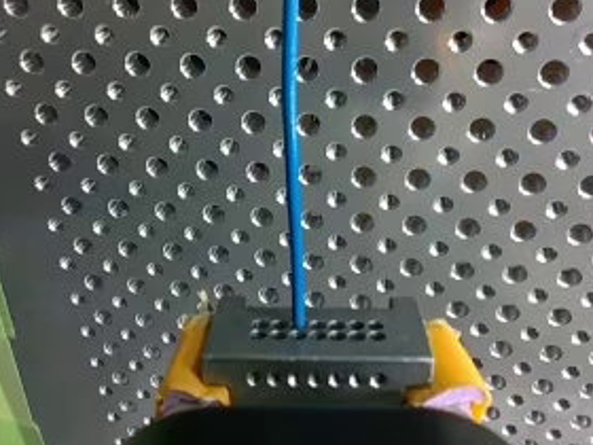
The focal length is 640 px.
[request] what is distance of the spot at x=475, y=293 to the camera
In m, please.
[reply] The camera is 0.258m from the spot at x=475, y=293.
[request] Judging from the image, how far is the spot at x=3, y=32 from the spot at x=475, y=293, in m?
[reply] Estimated: 0.203m.
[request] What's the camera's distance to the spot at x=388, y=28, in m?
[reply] The depth is 0.208m.
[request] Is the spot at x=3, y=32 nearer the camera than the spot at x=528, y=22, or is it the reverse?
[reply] The spot at x=528, y=22 is closer.
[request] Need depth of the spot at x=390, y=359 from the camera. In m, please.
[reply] Maybe 0.107m.
